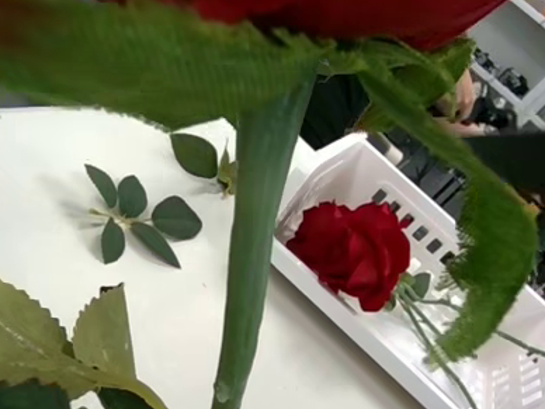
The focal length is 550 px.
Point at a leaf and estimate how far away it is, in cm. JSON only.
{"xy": [174, 217], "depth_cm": 54.7}
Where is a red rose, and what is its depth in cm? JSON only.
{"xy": [367, 255], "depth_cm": 53.7}
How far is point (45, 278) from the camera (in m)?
0.408
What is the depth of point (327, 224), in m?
0.589
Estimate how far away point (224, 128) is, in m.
0.800
